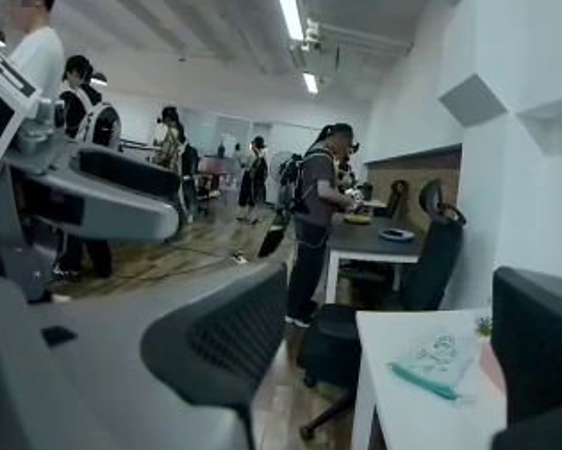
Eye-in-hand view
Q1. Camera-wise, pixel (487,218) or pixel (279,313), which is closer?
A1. pixel (279,313)

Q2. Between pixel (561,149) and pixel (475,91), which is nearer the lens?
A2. pixel (561,149)

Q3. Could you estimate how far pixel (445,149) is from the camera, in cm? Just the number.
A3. 153.8

